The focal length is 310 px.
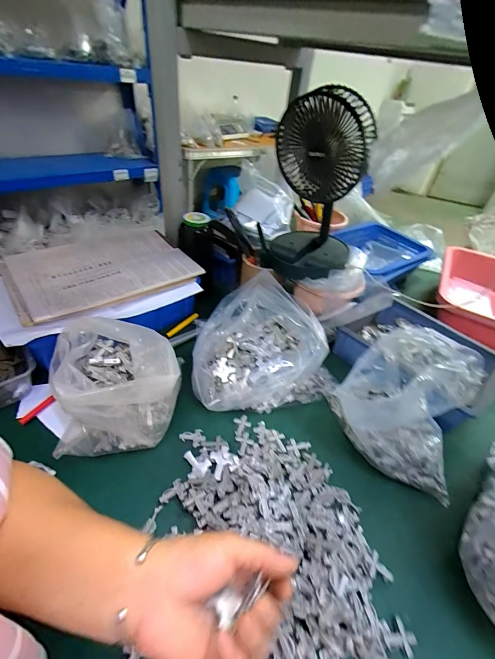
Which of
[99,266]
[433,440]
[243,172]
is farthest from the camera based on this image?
[243,172]

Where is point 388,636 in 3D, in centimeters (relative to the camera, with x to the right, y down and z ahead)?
(13.2, 28.7, 28.9)

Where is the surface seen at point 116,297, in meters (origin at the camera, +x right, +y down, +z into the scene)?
(-0.200, -0.048, 0.473)

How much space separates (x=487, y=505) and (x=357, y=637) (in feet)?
0.59

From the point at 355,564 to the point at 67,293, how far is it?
0.51 m

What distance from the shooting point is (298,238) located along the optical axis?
0.65 m

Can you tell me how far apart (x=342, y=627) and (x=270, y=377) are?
0.26 meters

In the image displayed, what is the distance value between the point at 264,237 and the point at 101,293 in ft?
1.22

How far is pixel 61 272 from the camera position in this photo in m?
0.51

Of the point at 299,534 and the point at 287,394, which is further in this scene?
the point at 287,394

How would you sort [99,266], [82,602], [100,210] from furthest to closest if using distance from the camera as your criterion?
[100,210] > [99,266] > [82,602]

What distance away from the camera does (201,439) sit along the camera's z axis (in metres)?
0.42

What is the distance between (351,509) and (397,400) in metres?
0.16

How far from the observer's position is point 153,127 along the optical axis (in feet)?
6.63

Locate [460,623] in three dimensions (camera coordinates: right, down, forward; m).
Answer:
(0.215, 0.298, 0.313)

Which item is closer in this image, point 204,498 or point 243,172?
point 204,498

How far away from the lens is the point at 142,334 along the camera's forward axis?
0.39 metres

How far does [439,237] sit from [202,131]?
151.5 centimetres

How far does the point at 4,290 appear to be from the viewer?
1.537 feet

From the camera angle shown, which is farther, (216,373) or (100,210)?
(100,210)

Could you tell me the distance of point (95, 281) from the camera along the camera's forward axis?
0.51 m

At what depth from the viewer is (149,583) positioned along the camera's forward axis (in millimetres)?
205

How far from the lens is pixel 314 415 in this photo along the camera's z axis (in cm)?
47.6
